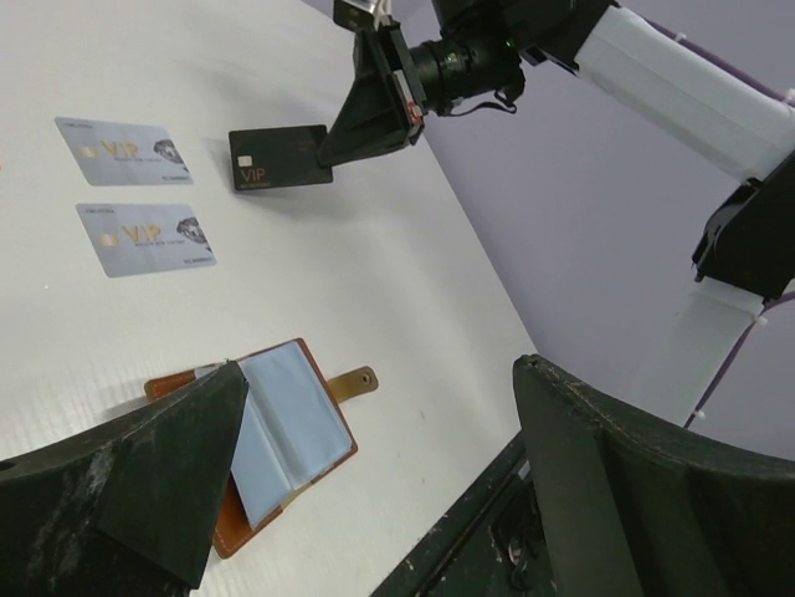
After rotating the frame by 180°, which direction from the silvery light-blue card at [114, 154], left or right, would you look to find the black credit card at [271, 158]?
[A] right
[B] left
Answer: B
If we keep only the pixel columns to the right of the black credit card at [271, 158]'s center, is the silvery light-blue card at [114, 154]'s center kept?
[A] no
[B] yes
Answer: A
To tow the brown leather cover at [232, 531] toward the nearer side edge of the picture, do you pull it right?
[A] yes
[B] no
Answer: B
